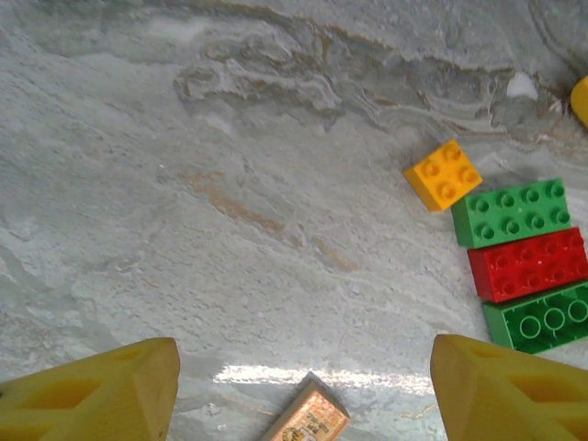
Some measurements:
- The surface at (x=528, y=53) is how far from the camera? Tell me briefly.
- From the lens, the surface at (x=528, y=53) is about 239mm away.
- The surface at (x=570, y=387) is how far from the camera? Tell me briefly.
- From the lens, the surface at (x=570, y=387) is about 66mm away.
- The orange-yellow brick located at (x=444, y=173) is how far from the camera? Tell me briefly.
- From the lens, the orange-yellow brick located at (x=444, y=173) is about 213mm away.
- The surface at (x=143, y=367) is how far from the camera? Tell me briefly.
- From the lens, the surface at (x=143, y=367) is about 75mm away.
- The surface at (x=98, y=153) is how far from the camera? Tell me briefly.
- From the lens, the surface at (x=98, y=153) is about 219mm away.
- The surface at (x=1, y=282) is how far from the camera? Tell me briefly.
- From the lens, the surface at (x=1, y=282) is about 213mm away.
